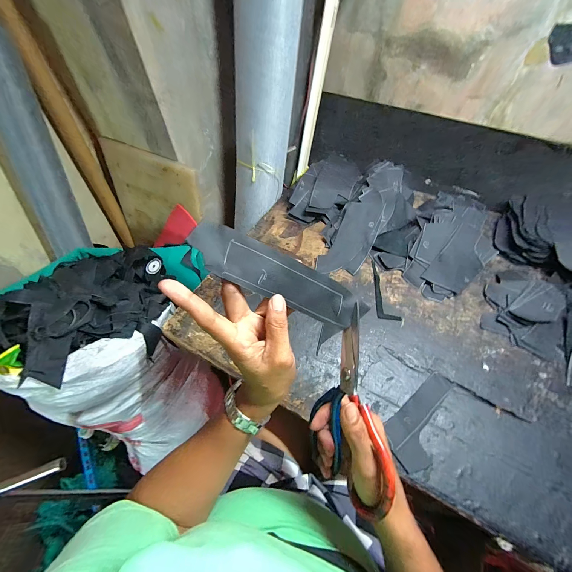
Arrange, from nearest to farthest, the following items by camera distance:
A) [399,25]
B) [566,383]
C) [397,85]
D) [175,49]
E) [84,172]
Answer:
[566,383], [175,49], [399,25], [397,85], [84,172]

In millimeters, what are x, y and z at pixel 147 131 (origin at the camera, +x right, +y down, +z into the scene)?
(-295, -329, 543)

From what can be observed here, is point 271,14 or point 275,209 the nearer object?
point 271,14

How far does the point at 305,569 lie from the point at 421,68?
81.7cm

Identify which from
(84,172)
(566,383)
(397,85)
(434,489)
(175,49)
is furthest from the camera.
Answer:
(84,172)

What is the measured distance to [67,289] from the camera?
502mm

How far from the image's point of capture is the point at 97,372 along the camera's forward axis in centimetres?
47.9

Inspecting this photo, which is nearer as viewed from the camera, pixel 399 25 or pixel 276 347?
pixel 276 347

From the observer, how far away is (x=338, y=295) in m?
0.257

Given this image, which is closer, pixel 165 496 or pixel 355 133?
pixel 165 496

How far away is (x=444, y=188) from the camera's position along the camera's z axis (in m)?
0.675

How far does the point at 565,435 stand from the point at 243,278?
0.485 meters

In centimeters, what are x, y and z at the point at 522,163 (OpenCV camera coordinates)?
(51.6, -26.7, 55.6)

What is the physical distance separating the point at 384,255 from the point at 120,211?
2.595 ft

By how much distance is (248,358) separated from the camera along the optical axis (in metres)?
0.223

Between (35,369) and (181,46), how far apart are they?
2.066 feet

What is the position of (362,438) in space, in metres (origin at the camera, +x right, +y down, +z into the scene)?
(0.068, 0.136, 0.227)

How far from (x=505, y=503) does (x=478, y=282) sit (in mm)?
348

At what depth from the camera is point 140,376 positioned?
22.11 inches

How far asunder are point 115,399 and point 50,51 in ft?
2.447

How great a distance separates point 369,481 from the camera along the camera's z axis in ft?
0.733

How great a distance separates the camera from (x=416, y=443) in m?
0.341

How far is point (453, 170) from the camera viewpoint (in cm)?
64.0
